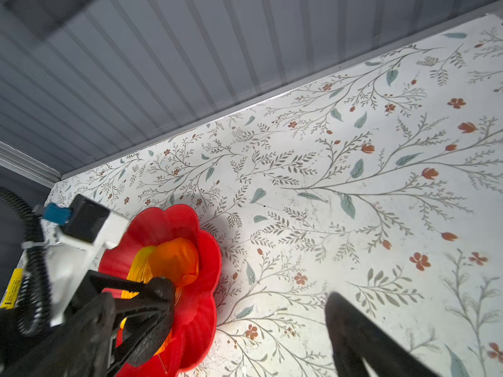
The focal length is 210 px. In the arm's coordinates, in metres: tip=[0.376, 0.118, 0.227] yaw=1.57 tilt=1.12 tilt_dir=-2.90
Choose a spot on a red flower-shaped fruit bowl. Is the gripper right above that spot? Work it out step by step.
Red flower-shaped fruit bowl: pixel (157, 226)
Where the gripper would land: (297, 324)
Gap right in the picture ~ -0.213 m
Gap up in the picture ~ 0.147 m
Picture right, in the arm's axes = (cos(yaw), sin(yaw)) = (cos(1.57), sin(1.57)) = (0.001, 1.000)
Picture up, in the arm's axes = (-sin(yaw), cos(yaw)) = (-1.000, 0.001)
Move = gap right * picture right + gap up * picture up = -0.213 * (0.001, 1.000) + 0.147 * (-1.000, 0.001) = (-0.147, -0.213) m
Target = tip + move = (0.376, 0.118) + (-0.147, -0.213) = (0.229, -0.095) m
Length of the move = sqrt((-0.147)**2 + (-0.213)**2) = 0.259 m
Lined up (within 0.02 m)? 0.259 >= 0.02, so no
